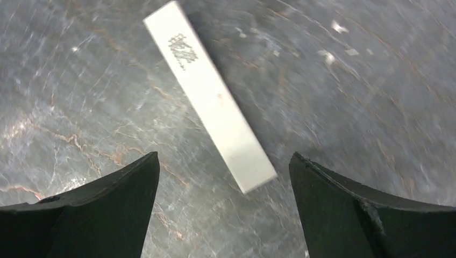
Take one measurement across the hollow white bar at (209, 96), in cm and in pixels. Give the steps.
True size ~ 2.9 cm
Opposite edges: (193, 106), (226, 87)
Size in pixels = sqrt((226 - 193)**2 + (106 - 87)**2) = 38 px
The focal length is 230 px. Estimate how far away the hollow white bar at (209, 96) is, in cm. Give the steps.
Distance = focal length * true size / size in pixels = 230 * 2.9 / 38 = 17.6 cm
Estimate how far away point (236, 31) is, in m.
0.191
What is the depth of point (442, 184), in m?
0.176
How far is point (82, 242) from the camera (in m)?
0.067
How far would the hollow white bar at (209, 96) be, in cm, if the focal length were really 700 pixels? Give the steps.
Distance = focal length * true size / size in pixels = 700 * 2.9 / 38 = 53.4 cm
